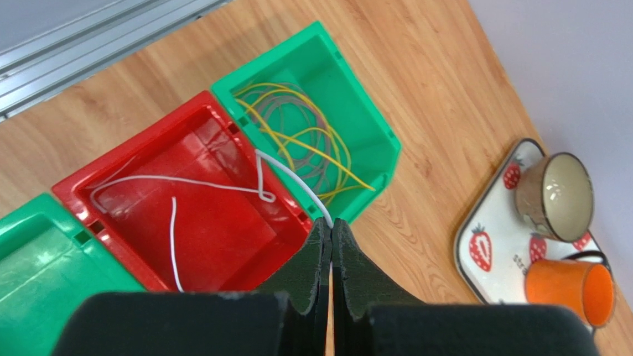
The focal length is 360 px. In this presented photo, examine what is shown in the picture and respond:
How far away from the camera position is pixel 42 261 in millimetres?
281

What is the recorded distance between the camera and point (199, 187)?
0.336 metres

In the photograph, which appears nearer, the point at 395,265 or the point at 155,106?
the point at 155,106

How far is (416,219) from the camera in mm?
451

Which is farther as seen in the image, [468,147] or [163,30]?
[468,147]

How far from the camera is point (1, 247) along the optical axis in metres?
0.230

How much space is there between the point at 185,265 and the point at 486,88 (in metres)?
0.482

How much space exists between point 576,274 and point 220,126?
503 mm

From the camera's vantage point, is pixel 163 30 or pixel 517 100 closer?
pixel 163 30

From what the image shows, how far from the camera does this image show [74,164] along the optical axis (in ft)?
0.975

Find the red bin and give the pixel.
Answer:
(141, 168)

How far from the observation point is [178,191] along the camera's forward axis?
32.8 centimetres

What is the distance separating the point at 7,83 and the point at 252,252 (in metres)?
0.248

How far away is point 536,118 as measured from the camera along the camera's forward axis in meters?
0.570

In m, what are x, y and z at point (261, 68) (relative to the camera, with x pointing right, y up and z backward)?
(-0.043, 0.088, -0.293)

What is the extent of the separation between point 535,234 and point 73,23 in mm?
655

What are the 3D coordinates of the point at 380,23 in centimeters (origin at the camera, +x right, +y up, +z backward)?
(8.2, 19.6, -45.5)

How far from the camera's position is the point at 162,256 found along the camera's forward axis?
31.7 cm
